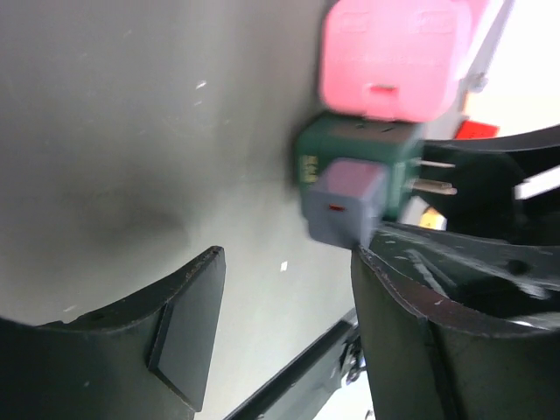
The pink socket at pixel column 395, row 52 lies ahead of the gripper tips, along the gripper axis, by 7.4 centimetres.
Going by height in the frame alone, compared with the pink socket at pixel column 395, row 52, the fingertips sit lower.
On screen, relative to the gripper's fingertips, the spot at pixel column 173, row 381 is lower.
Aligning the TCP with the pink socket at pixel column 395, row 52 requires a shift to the right.
